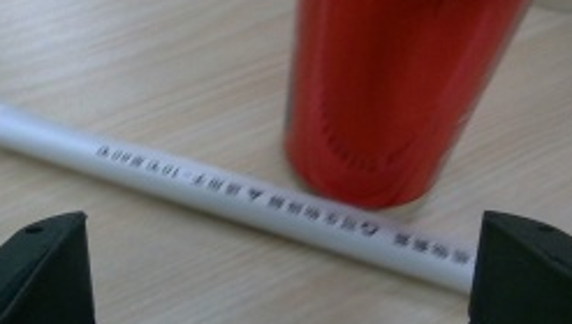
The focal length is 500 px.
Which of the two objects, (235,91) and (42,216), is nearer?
(42,216)

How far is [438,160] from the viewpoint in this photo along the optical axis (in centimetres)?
16.1

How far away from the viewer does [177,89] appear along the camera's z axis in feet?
0.667

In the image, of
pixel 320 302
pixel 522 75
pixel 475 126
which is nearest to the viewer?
pixel 320 302

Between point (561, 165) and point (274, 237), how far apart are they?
0.111 meters

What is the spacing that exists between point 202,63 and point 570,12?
17.5 centimetres

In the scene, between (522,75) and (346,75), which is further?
(522,75)

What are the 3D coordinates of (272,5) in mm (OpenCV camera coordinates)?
(-7, -73, 243)

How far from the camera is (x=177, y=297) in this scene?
147 mm

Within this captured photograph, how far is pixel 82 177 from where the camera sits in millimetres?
172

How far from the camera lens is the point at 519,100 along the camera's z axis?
0.213m

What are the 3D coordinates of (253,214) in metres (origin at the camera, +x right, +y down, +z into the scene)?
(-0.010, 0.016, 0.156)

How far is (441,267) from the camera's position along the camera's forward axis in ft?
0.490

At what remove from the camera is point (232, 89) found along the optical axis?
0.206 metres

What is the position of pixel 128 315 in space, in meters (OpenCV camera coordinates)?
(-0.047, 0.045, 0.142)

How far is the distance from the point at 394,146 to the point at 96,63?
13.2cm

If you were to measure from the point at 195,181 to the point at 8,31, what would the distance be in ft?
0.424

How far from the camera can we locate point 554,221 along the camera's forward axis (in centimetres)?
17.6

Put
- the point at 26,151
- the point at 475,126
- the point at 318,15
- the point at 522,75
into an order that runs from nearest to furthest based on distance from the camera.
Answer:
the point at 318,15, the point at 26,151, the point at 475,126, the point at 522,75

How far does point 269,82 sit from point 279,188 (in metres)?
0.063

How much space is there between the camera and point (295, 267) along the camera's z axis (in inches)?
6.17

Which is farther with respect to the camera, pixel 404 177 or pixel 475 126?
pixel 475 126
